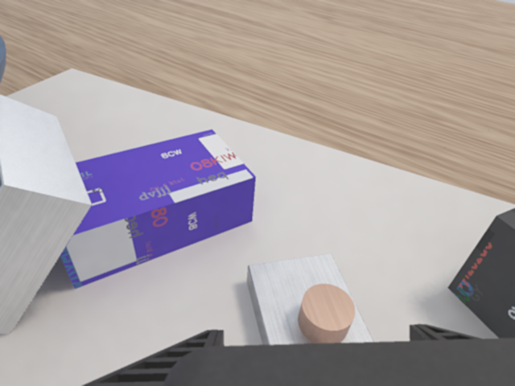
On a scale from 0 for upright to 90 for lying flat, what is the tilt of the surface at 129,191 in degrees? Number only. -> 90
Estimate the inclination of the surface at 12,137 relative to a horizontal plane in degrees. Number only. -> 39
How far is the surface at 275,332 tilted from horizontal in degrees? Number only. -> 0
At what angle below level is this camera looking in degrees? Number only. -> 41
